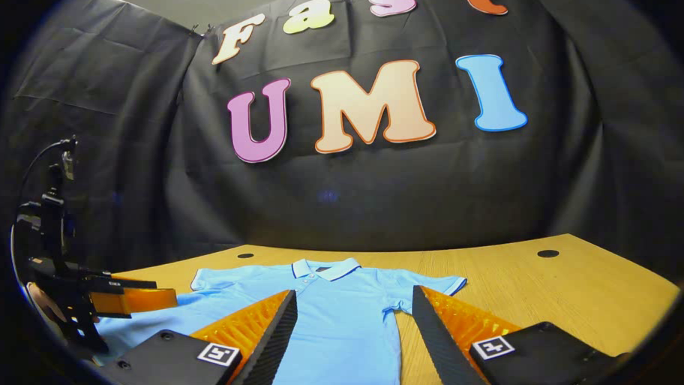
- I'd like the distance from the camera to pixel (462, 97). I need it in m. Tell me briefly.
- 0.588m, roughly.
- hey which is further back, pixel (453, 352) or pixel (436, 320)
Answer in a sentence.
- That would be pixel (436, 320).
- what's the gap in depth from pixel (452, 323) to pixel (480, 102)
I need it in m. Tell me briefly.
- Approximately 0.476m.
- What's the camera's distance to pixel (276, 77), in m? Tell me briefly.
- Roughly 0.757m from the viewpoint.
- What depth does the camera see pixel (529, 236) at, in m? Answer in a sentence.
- It's 0.539m away.
